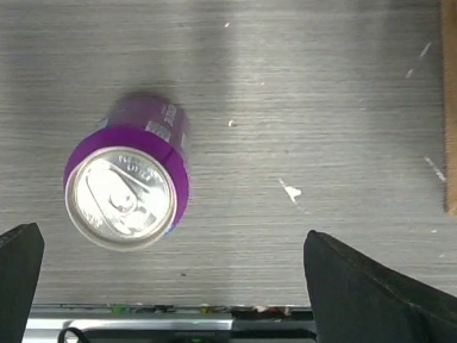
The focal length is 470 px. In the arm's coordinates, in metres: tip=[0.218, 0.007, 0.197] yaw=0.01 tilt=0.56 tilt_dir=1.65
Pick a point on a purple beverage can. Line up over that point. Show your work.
Purple beverage can: at (126, 174)
Where the gripper would land: (180, 163)
Gap right in the image ~ -0.025 m
Gap up in the image ~ -0.004 m
Image right, in the arm's axes = (cos(yaw), sin(yaw)) = (cos(0.01), sin(0.01)) = (1.000, 0.010)
Image up, in the arm's axes = (-sin(yaw), cos(yaw)) = (-0.010, 1.000)
Move = gap right * image right + gap up * image up = -0.025 * (1.000, 0.010) + (-0.004) * (-0.010, 1.000) = (-0.025, -0.004) m
New position = tip + move = (0.218, 0.007) + (-0.025, -0.004) = (0.193, 0.003) m
Length of the move = sqrt((-0.025)**2 + (-0.004)**2) = 0.025 m
Already lined up (within 0.02 m)? 0.025 >= 0.02, so no
